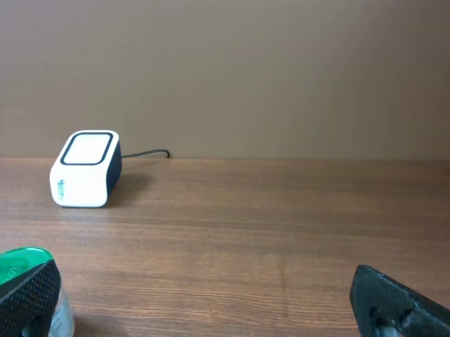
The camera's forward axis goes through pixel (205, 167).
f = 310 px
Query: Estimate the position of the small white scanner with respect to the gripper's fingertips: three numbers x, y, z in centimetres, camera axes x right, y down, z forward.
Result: [-18.1, -3.8, 37.6]
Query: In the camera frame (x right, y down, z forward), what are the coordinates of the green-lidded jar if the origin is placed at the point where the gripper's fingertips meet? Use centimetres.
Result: [-15.8, 4.4, 15.6]
